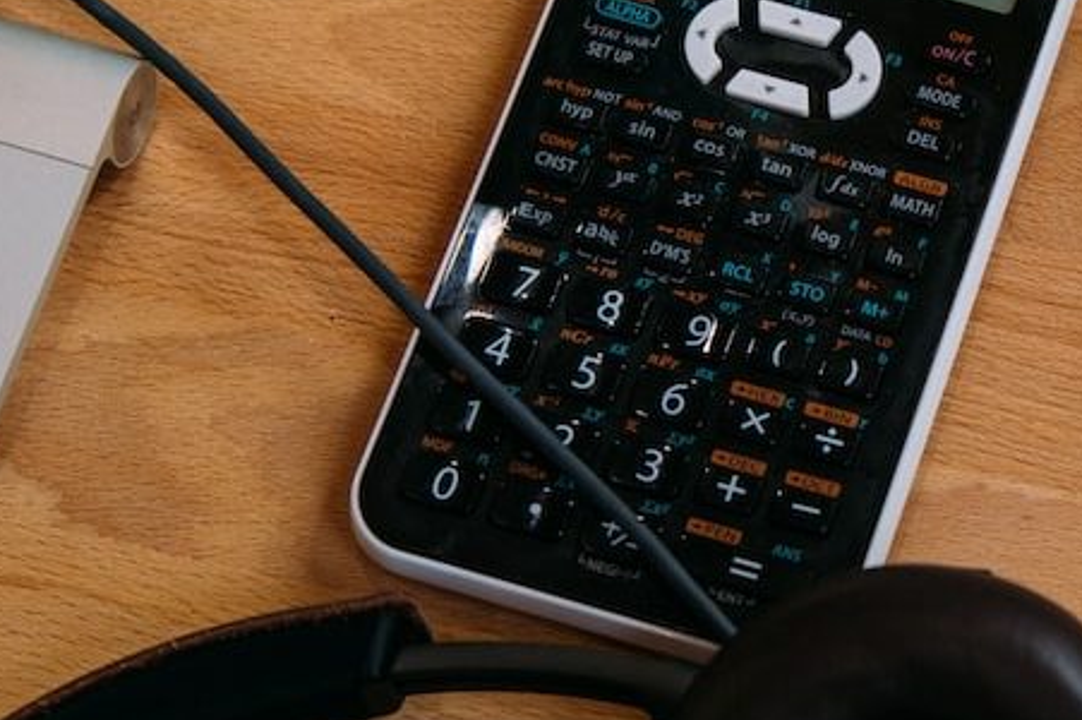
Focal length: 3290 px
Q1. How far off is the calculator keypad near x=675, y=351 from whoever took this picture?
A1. 0.540 meters from the camera.

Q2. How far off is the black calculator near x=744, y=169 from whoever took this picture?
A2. 0.550 meters from the camera.

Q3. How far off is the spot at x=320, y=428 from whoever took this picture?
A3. 0.551 meters from the camera.

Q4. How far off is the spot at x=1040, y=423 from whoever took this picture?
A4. 0.545 meters from the camera.

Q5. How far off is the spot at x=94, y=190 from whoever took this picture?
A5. 0.571 meters from the camera.

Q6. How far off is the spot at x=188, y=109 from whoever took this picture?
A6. 0.576 meters from the camera.

